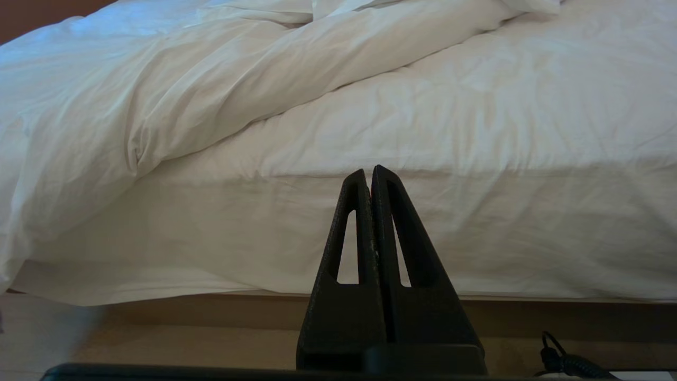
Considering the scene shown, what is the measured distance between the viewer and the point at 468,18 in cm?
53.4

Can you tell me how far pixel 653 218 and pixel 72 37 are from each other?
3.386 ft

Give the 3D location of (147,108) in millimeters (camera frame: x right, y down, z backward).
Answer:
(-215, -98, -386)

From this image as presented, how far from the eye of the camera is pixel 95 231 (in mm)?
527

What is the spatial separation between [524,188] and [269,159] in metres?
0.302

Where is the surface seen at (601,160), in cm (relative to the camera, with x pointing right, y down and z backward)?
(28.0, -3.7, -36.3)

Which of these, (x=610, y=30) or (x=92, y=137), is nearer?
(x=92, y=137)

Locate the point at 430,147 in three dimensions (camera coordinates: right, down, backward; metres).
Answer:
(0.107, -0.055, -0.401)

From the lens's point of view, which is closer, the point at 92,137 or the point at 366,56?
the point at 92,137

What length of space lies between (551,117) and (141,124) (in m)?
0.470

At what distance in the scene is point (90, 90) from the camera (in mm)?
382

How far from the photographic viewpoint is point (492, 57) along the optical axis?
0.510 metres

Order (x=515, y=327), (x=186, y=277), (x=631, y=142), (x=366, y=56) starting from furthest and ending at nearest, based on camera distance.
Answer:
1. (x=515, y=327)
2. (x=186, y=277)
3. (x=366, y=56)
4. (x=631, y=142)

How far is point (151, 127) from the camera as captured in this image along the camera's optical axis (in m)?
0.385

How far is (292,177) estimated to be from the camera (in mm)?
429

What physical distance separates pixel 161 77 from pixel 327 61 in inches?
7.94

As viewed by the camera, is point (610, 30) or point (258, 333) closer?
point (610, 30)

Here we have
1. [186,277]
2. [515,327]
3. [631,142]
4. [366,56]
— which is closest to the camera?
[631,142]

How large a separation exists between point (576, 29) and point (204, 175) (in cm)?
61.3

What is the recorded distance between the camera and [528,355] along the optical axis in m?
0.713

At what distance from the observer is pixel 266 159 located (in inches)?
17.01

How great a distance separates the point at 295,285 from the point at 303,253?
0.072 m

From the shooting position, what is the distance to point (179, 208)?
0.483 meters
